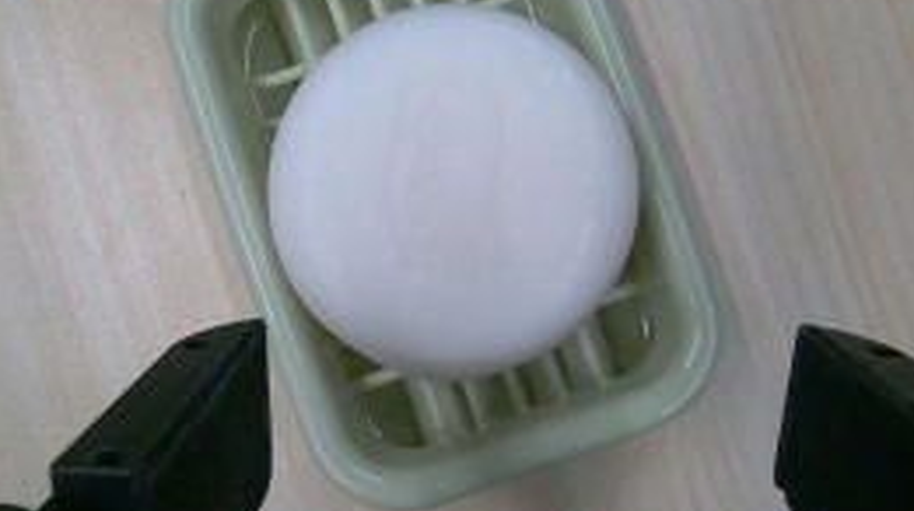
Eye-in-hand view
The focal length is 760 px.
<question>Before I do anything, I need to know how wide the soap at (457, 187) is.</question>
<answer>Something like 6.3 cm.</answer>
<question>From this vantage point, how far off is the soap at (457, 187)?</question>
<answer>Depth: 12.7 cm.</answer>
